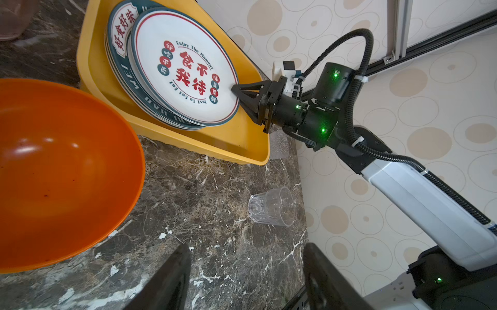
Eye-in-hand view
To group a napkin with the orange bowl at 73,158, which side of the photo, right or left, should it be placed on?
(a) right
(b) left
b
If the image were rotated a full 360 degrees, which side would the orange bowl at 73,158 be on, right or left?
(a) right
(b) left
b
